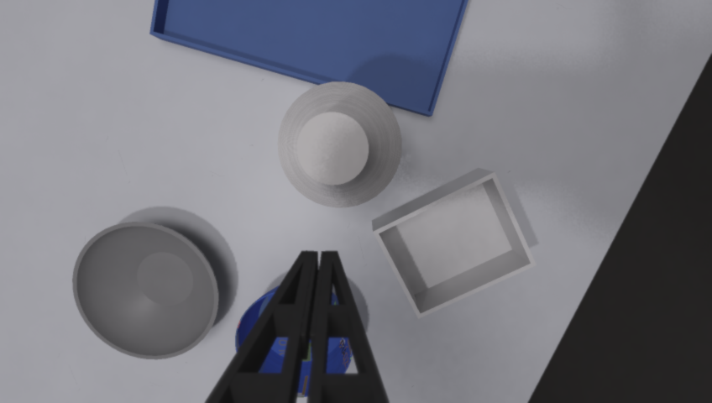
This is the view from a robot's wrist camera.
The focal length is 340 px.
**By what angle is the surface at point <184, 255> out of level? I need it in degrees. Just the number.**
32

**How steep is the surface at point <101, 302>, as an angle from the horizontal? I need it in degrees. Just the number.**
45

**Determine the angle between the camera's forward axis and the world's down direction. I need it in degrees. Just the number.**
10

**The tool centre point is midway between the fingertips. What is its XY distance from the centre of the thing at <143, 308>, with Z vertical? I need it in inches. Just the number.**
7

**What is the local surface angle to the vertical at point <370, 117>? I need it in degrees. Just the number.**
37

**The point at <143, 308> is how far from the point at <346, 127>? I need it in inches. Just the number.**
11

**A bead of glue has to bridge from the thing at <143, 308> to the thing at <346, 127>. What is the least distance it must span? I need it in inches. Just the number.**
4

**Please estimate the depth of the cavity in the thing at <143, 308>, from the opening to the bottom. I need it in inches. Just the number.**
1

